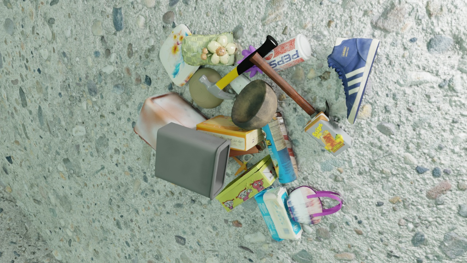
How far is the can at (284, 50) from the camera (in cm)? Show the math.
Edges: (267, 62), (309, 42)
Real size across the line of sight ≈ 13.9 cm
Size in the image = sqrt((309 - 267)^2 + (62 - 42)^2) = 47 px
Focal length ≈ 330 px
Depth = focal length * real size / size in the image = 330 * 13.9 / 47 = 97.6 cm
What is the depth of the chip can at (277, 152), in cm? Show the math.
Edges: (271, 119), (291, 181)
Real size across the line of sight ≈ 21.4 cm
Size in the image = sqrt((291 - 271)^2 + (181 - 119)^2) = 65 px
Depth = focal length * real size / size in the image = 330 * 21.4 / 65 = 108.6 cm
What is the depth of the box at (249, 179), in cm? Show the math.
Edges: (221, 205), (273, 167)
Real size across the line of sight ≈ 22.6 cm
Size in the image = sqrt((273 - 221)^2 + (205 - 167)^2) = 64 px
Depth = focal length * real size / size in the image = 330 * 22.6 / 64 = 116.5 cm
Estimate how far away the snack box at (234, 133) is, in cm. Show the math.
Edges: (203, 121), (257, 143)
Real size across the line of sight ≈ 20.0 cm
Size in the image = sqrt((257 - 203)^2 + (143 - 121)^2) = 58 px
Depth = focal length * real size / size in the image = 330 * 20.0 / 58 = 113.8 cm
